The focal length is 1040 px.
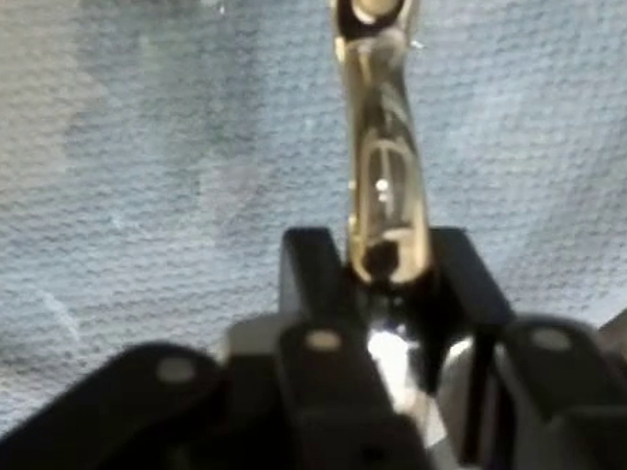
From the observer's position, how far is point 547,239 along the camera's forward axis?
0.35 m

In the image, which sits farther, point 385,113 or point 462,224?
point 462,224

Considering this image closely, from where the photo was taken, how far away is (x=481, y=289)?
0.15 meters

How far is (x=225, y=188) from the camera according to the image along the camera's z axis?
31.7 centimetres

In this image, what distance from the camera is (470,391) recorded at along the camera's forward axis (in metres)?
0.14

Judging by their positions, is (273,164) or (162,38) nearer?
(162,38)

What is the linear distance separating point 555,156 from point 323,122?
0.08 m

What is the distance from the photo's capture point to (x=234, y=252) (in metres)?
0.33

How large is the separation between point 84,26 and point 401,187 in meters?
0.15

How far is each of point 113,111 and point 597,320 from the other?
187 millimetres

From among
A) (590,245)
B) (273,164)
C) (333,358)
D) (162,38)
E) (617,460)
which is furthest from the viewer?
(590,245)

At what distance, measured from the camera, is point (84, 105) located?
29.2 centimetres

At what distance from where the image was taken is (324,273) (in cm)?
15.3

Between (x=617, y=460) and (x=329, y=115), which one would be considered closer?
(x=617, y=460)

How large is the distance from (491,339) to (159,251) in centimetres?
19.7

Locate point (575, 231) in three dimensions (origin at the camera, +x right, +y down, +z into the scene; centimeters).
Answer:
(8.5, -0.1, 35.5)

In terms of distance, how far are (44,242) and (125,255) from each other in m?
0.03

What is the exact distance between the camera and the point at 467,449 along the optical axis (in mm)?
147

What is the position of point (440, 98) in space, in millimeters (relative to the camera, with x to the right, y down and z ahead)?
(38, -41, 317)

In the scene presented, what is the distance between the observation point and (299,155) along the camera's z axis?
0.32m

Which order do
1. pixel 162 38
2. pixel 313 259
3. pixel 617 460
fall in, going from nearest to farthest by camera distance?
pixel 617 460
pixel 313 259
pixel 162 38

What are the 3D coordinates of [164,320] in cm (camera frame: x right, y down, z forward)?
(-4.9, 2.8, 33.6)

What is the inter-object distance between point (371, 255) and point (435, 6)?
0.16 metres
